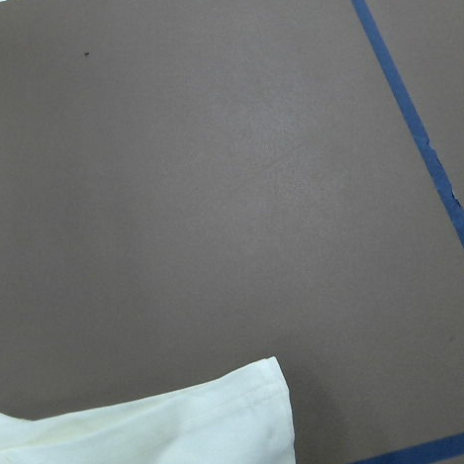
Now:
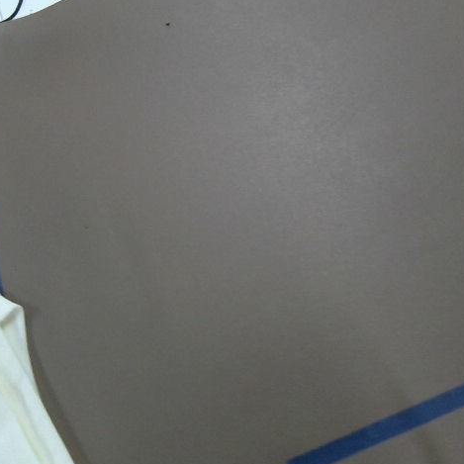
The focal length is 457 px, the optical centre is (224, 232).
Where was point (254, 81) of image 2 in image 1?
[156, 131]
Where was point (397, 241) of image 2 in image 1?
[249, 324]
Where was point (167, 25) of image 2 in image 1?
[86, 54]
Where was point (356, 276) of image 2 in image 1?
[202, 353]
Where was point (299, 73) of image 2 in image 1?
[200, 132]
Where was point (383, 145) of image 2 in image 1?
[260, 223]
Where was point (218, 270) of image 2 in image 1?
[70, 320]
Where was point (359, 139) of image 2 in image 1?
[240, 212]
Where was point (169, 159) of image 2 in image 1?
[52, 194]
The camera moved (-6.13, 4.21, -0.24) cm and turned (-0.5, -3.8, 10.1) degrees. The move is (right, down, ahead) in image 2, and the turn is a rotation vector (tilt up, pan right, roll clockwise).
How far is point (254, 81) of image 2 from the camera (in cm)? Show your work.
Match in image 1: (156, 131)
Lens distortion: small
Corrected for the turn = (156, 131) rotated by (0.5, 3.8, -10.1) degrees = (170, 138)
Disparity in x = 170 - 254 = -84 px
Pixels from centre = 170 - 224 = -54 px
Depth = (focal length · move right - pixels from centre · move ahead) / disparity = (457 · (-6.13) - (-54) · (-0.24)) / (-84) = (-2801.41 - 12.96) / (-84) = -2814.37 / (-84) = 33.5 cm
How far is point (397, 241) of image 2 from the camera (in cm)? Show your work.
Match in image 1: (249, 324)
Lens distortion: small
Corrected for the turn = (249, 324) rotated by (0.5, 3.8, -10.1) degrees = (295, 312)
Disparity in x = 295 - 397 = -102 px
Pixels from centre = 295 - 224 = 71 px
Depth = (focal length · move right - pixels from centre · move ahead) / disparity = (457 · (-6.13) - 71 · (-0.24)) / (-102) = (-2801.41 - (-17.04)) / (-102) = -2784.37 / (-102) = 27.3 cm
